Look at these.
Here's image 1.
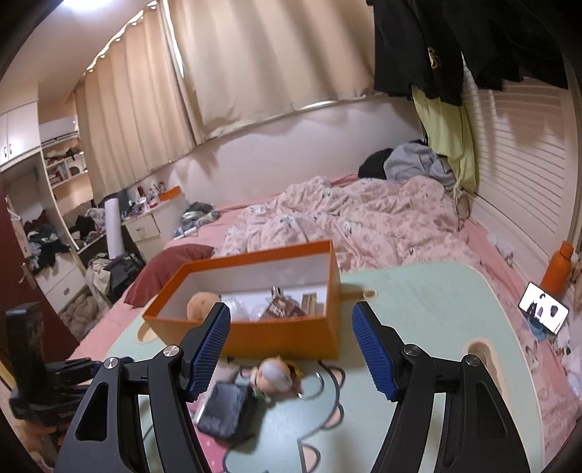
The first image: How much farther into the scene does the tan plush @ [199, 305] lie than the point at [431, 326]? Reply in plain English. That's about 0.102 m.
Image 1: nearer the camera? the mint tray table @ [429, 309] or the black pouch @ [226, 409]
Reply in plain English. Should be the black pouch.
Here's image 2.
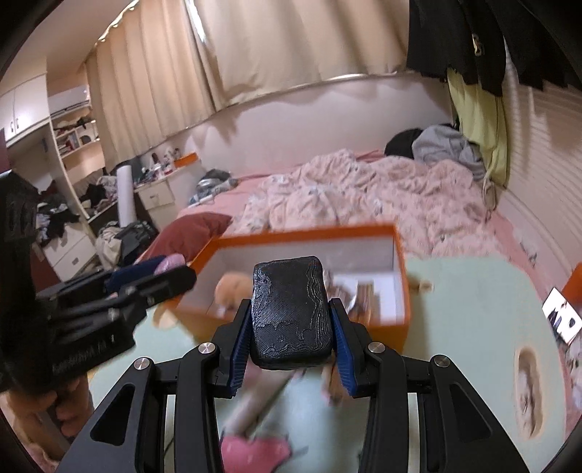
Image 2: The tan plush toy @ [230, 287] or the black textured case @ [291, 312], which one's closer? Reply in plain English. the black textured case
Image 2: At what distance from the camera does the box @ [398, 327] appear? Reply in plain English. About 0.131 m from the camera.
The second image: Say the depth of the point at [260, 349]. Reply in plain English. Its depth is about 0.092 m.
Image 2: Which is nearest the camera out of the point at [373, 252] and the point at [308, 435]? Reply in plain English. The closer one is the point at [308, 435].
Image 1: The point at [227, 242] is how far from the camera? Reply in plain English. Somewhere near 0.973 m.
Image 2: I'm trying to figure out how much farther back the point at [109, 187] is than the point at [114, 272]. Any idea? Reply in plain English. by 1.483 m
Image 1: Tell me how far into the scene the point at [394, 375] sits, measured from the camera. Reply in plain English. It's about 0.060 m away.
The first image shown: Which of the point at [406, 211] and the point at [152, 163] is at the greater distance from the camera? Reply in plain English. Looks like the point at [152, 163].
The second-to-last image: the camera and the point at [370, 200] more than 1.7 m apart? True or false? False.
